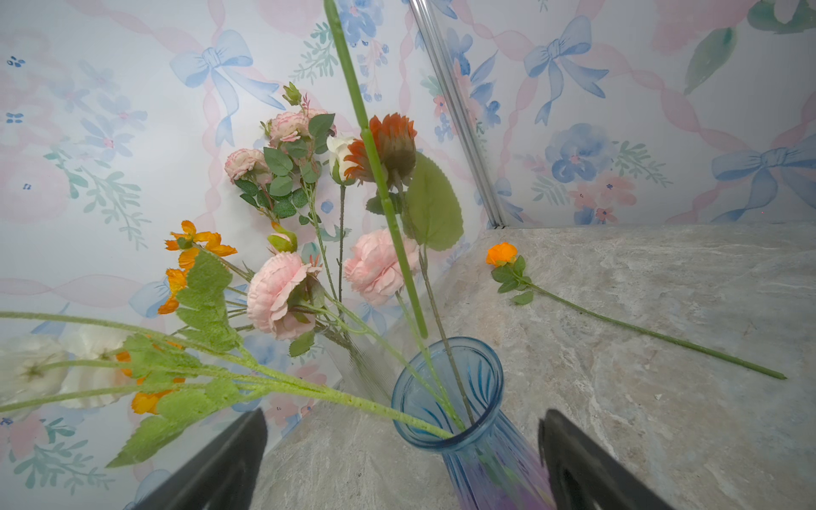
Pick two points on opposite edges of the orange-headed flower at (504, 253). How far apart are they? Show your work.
True size: about 7.7 cm
Edge pixels: (486, 259), (517, 250)
Size in the image = sqrt((517 - 486)^2 + (259 - 250)^2) = 32 px
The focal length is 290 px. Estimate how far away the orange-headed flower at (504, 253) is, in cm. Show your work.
Distance from the camera = focal length * true size / size in the image = 290 * 7.7 / 32 = 69.8 cm
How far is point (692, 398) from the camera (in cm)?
33.7
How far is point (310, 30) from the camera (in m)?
0.629
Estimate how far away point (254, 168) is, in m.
0.529
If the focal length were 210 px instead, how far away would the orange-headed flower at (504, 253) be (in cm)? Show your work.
Distance from the camera = focal length * true size / size in the image = 210 * 7.7 / 32 = 50.5 cm
